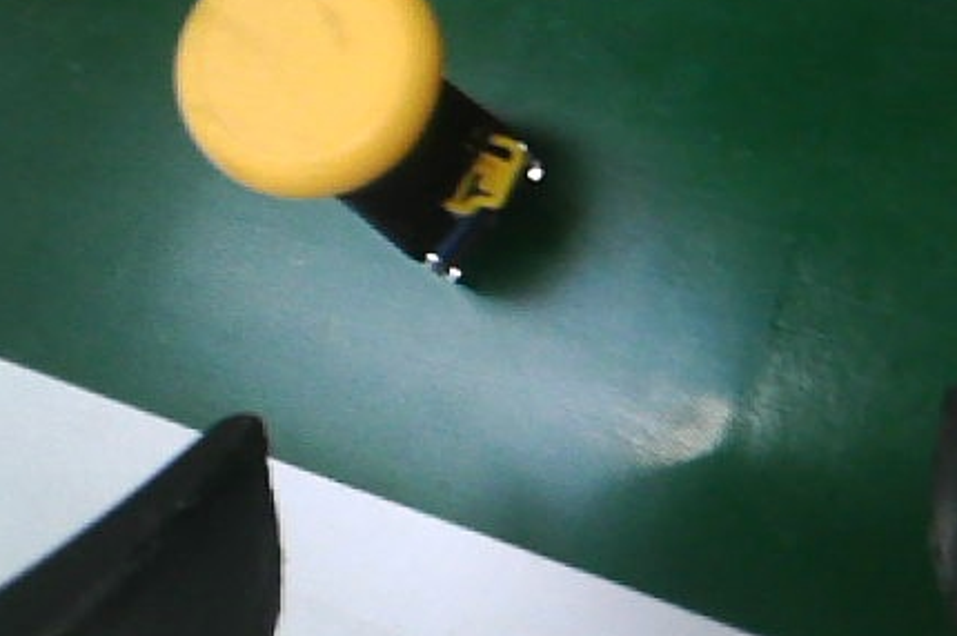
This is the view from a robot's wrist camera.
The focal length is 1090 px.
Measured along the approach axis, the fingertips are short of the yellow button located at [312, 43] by 0.043 metres.
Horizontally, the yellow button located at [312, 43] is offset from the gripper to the left.
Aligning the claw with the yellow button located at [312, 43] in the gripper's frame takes 0.040 metres to the left and 0.038 metres up.
